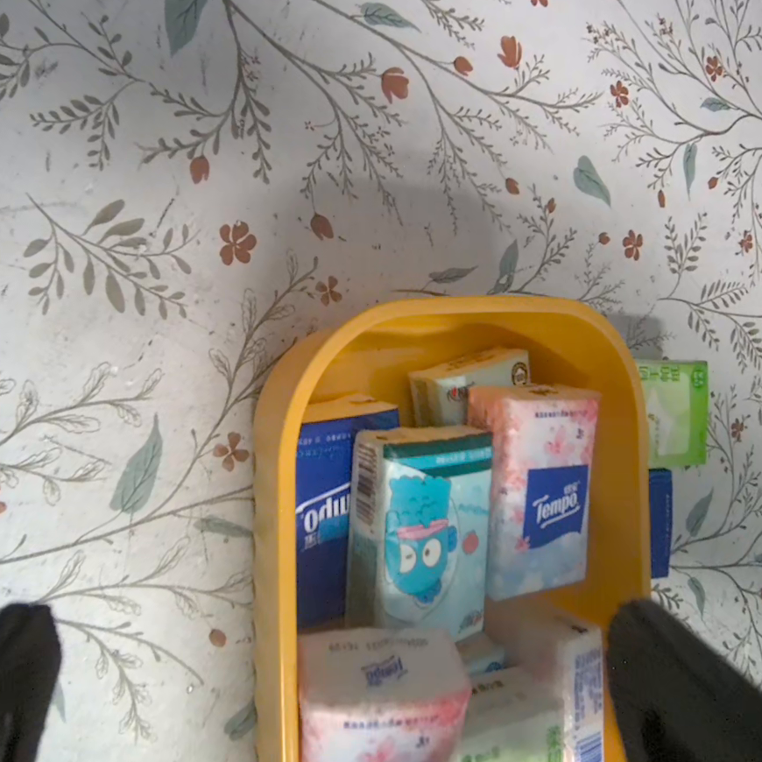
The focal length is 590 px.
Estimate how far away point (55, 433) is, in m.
0.208
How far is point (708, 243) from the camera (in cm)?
36.1
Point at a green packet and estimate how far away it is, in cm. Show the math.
Position in the image: (676, 380)
Endpoints: (672, 361), (679, 466)
Span in pixels = √((679 - 672)² + (466 - 361)²) = 105 px
Physical span ≈ 5.1 cm
Depth = focal length · physical span / span in pixels = 590 · 5.1 / 105 = 28.7 cm
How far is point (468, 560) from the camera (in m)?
0.214
